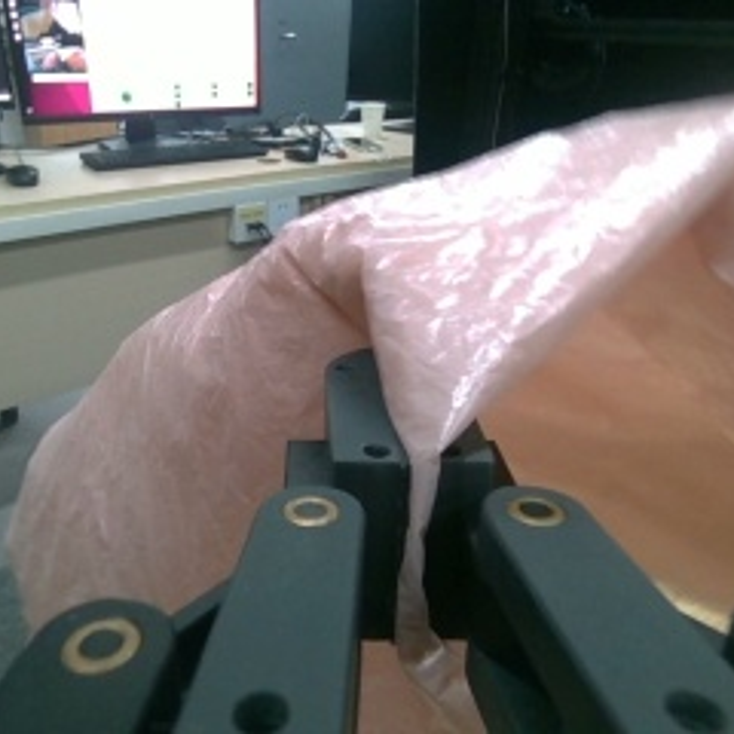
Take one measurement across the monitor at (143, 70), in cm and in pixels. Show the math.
Real size ≈ 58.9 cm
Endpoints: (16, 70), (258, 70)
Size in pixels = 258 - 16 = 242 px
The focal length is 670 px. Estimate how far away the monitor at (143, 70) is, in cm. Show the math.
Depth = focal length × real size / size in pixels = 670 × 58.9 / 242 = 163.1 cm
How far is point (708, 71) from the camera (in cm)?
113.4
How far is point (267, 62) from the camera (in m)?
4.979
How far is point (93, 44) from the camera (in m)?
1.482
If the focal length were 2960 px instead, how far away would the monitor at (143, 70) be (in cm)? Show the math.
Depth = focal length × real size / size in pixels = 2960 × 58.9 / 242 = 720.4 cm
